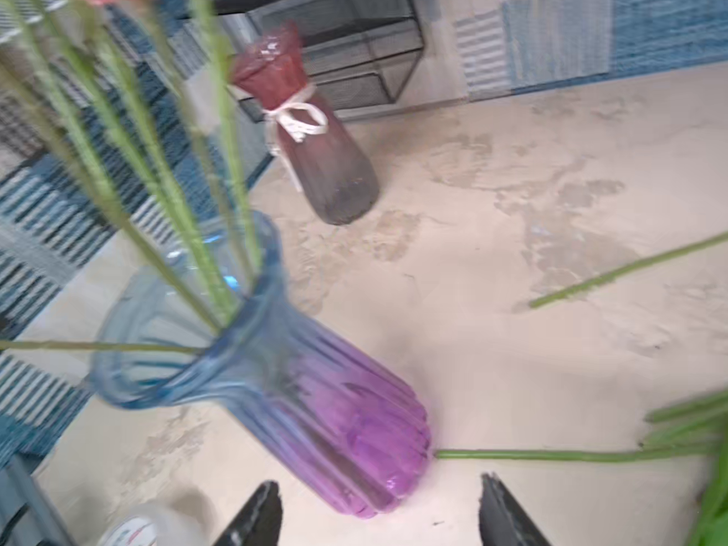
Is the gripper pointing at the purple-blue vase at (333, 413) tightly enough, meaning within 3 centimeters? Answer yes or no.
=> No
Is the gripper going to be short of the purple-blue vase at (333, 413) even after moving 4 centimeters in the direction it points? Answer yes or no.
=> Yes
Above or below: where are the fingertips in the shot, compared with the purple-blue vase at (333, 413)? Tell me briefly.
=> The fingertips appear below the purple-blue vase at (333, 413) in the shot.
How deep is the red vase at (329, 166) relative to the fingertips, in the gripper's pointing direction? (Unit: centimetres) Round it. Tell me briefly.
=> I'd say 43 centimeters.
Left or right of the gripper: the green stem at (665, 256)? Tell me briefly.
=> For the green stem at (665, 256), it's right.
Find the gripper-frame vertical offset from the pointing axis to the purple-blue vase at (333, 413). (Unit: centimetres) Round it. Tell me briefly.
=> It's 7 centimeters down in the gripper's frame.
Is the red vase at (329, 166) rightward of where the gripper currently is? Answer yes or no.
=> No
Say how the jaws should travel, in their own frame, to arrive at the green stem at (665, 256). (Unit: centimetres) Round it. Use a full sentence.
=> Move the gripper 24 centimeters right, 3 centimeters down and 23 centimeters forward.
